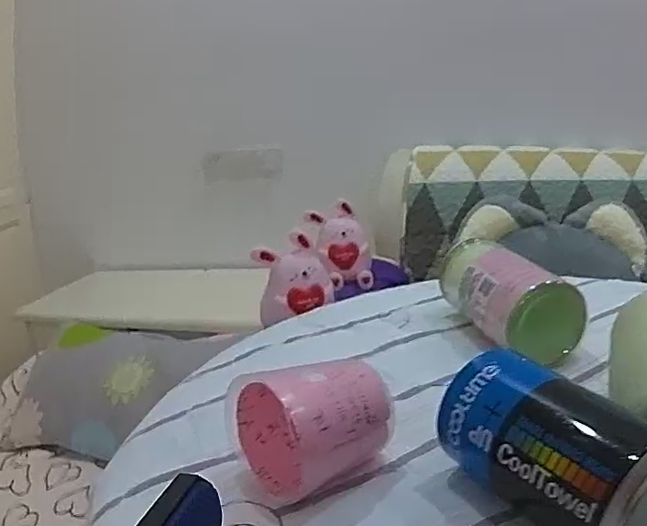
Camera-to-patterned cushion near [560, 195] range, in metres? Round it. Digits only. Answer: 1.07
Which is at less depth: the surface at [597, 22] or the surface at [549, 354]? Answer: surface at [549, 354]
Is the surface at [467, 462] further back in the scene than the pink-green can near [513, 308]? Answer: No.
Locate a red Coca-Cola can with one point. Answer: No red Coca-Cola can visible.
